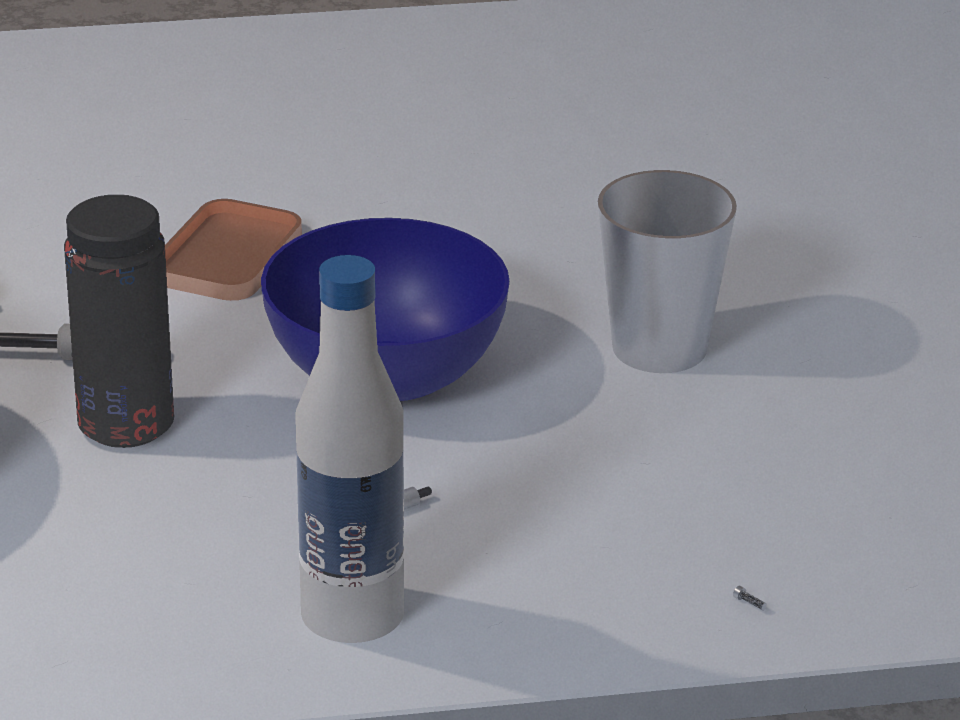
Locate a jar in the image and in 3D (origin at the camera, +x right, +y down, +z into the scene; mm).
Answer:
(119,320), at (-220, -24, 1772)

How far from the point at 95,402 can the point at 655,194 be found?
1.297 feet

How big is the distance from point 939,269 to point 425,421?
405 millimetres

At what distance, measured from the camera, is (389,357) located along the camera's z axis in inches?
71.15

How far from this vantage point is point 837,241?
6.747 feet

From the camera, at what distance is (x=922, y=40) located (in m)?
2.33

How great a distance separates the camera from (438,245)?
76.09 inches

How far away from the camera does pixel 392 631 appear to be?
1675 mm

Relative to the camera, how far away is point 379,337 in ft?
6.34

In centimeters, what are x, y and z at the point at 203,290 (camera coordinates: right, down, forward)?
(-18.8, -4.7, 198.2)

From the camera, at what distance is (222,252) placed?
2.03 metres

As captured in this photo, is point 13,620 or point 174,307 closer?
point 13,620

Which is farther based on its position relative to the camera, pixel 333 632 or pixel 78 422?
pixel 78 422

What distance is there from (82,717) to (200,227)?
537mm

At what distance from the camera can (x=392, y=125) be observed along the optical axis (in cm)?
219.6

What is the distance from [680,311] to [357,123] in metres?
0.42

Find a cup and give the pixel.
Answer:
[664, 265]

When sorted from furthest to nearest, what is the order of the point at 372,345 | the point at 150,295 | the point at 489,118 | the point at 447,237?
the point at 489,118 → the point at 447,237 → the point at 150,295 → the point at 372,345

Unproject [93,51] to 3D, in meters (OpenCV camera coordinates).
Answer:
(-0.305, -0.243, 2.295)
